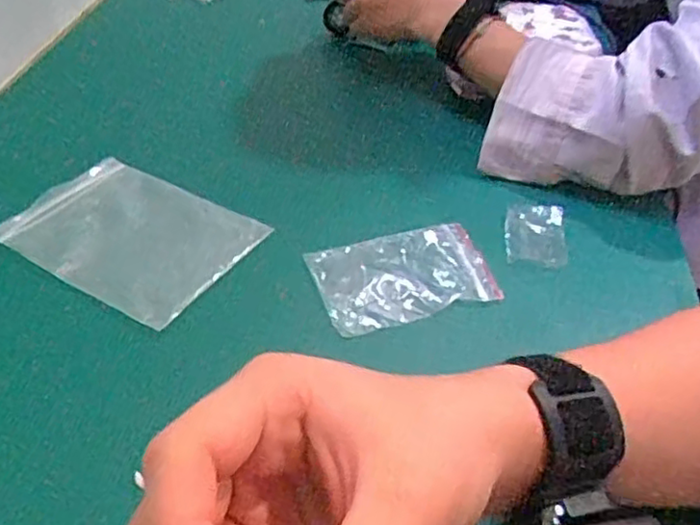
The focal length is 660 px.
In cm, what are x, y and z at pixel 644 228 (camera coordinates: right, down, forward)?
(22.2, -2.6, 50.1)

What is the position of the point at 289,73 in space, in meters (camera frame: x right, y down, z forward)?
(-0.063, -0.197, 0.685)

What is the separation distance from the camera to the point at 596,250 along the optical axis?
18.46 inches

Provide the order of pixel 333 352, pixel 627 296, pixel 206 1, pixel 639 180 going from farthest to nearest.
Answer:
pixel 206 1 > pixel 639 180 > pixel 627 296 > pixel 333 352

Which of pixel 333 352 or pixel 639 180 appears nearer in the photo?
pixel 333 352

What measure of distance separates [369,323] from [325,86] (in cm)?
33.3

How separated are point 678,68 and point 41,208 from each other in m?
0.473

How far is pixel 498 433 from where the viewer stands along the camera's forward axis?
0.235 metres

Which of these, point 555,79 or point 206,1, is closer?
point 555,79

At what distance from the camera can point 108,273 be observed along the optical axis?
0.447 meters

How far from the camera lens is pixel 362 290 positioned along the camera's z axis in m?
0.440

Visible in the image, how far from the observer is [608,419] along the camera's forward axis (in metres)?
0.264

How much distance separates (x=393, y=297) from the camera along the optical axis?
43.5 centimetres

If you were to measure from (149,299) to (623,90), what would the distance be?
0.367 metres

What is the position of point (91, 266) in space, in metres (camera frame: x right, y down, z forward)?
(-0.175, 0.002, 0.450)

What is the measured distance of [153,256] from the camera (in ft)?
1.517

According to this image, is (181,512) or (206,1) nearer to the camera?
(181,512)

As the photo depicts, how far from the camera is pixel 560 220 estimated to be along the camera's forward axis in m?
0.489

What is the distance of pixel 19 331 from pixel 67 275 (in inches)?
1.91

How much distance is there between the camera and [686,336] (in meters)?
0.324

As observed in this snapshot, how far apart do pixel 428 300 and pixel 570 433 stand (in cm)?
18.4

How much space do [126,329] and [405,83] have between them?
36.3 centimetres

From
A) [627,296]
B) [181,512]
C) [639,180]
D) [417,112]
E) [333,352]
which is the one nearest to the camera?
[181,512]
